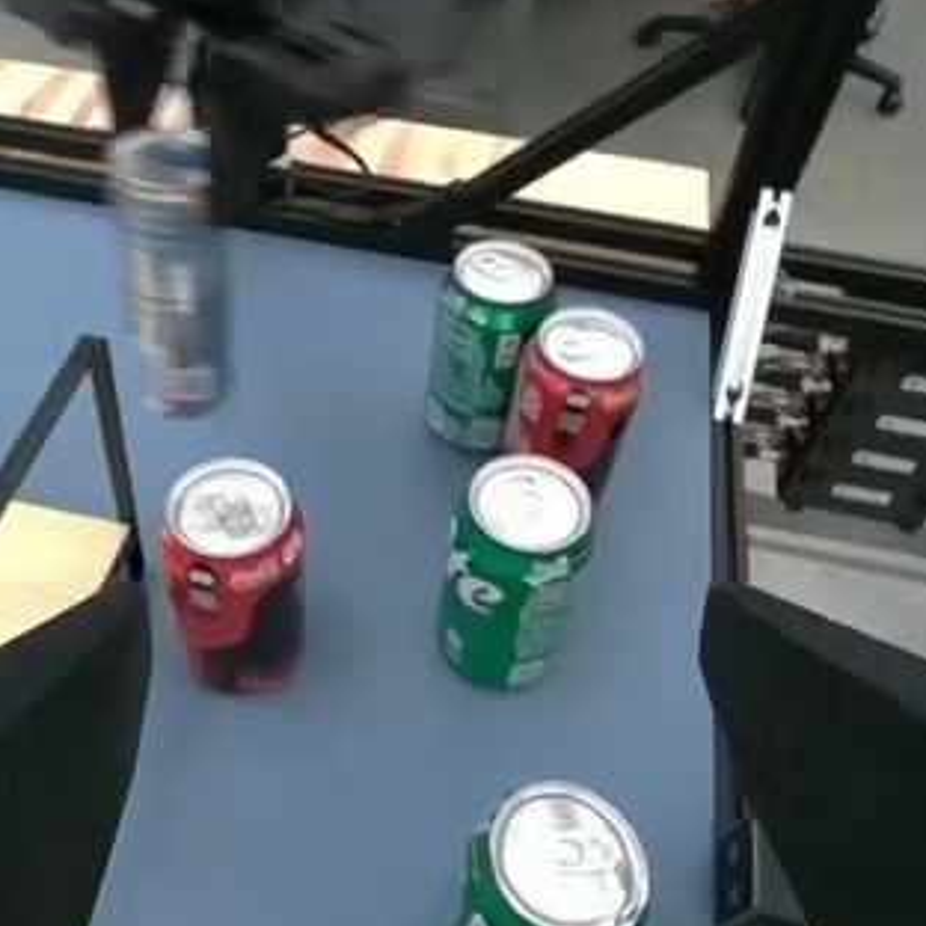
### What's the actual width across the red can at (232, 520), in metres? Reply in plain English.
Around 0.060 meters, I'd say.

### Estimate the distance that separates the red can at (232, 520) and the green can at (556, 885). (Unit: metres) Reply in plain English.
0.193 meters

### Who's farther from the camera here, the red can at (232, 520) or the green can at (556, 885)? Reply in plain English.
The red can is further away.

